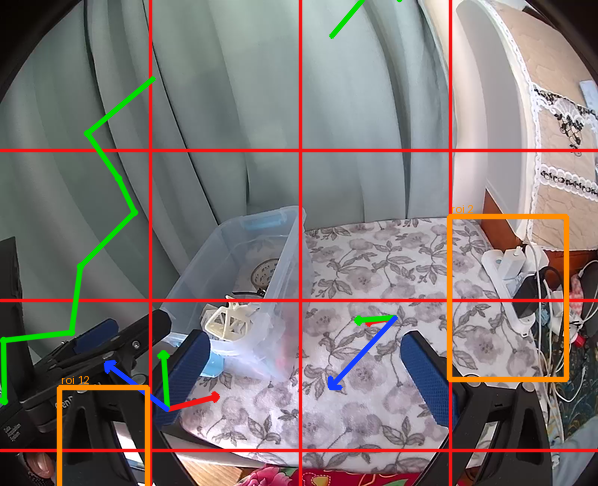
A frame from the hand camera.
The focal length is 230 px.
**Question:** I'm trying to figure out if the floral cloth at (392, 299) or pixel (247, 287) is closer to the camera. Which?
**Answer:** floral cloth at (392, 299)

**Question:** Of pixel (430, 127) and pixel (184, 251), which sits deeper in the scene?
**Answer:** pixel (184, 251)

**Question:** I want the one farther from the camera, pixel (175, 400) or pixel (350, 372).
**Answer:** pixel (350, 372)

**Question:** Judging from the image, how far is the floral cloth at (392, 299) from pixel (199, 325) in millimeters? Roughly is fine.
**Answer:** 361

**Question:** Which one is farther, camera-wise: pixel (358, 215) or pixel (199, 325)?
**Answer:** pixel (358, 215)

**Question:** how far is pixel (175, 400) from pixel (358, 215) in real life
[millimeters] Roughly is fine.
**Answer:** 567

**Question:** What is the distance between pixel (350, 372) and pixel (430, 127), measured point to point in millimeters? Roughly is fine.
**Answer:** 484

